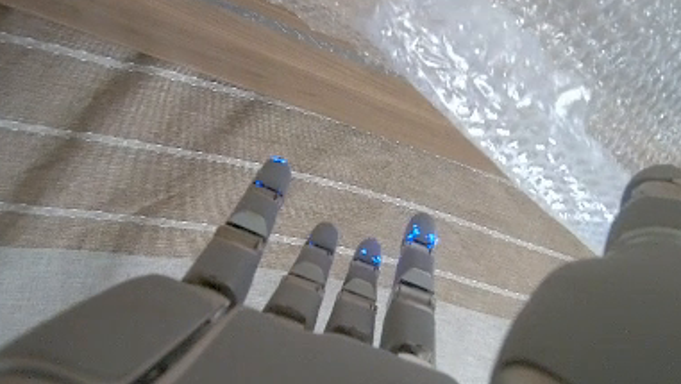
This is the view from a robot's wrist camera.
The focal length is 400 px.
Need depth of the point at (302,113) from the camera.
72.8cm

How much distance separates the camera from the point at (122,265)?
65.5cm

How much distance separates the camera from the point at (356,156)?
75.2cm

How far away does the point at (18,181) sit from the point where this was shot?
62.1cm

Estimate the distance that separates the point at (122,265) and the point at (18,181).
16.8cm

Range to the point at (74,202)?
63.9cm

